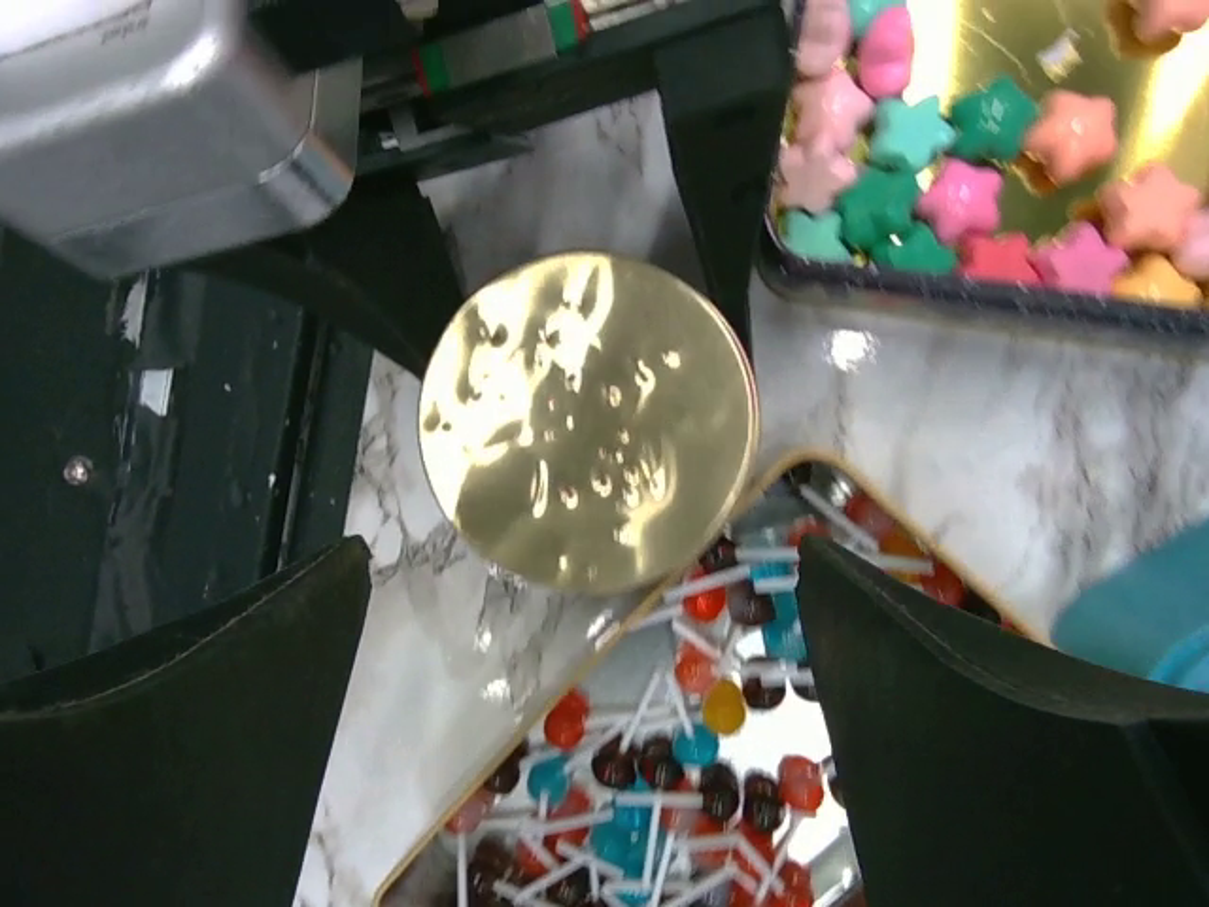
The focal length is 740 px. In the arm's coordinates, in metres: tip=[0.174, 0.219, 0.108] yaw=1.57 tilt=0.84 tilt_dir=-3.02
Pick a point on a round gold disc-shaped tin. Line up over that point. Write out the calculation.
Round gold disc-shaped tin: pixel (590, 424)
Where the gripper would land: (601, 534)
Gap right in the picture ≈ -0.002 m
Gap up in the picture ≈ 0.027 m
Picture right, in the arm's axes = (cos(yaw), sin(yaw)) = (cos(1.57), sin(1.57)) = (0.001, 1.000)
Picture up, in the arm's axes = (-sin(yaw), cos(yaw)) = (-1.000, 0.001)
Move = gap right · picture right + gap up · picture up = -0.002 · (0.001, 1.000) + 0.027 · (-1.000, 0.001) = (-0.027, -0.002) m
Target = tip + move = (0.174, 0.219) + (-0.027, -0.002) = (0.147, 0.217) m
Distance to move = √((-0.027)² + (-0.002)²) = 0.027 m
Lined up to begin with (within 0.02 m)? 0.027 ≥ 0.02, so no
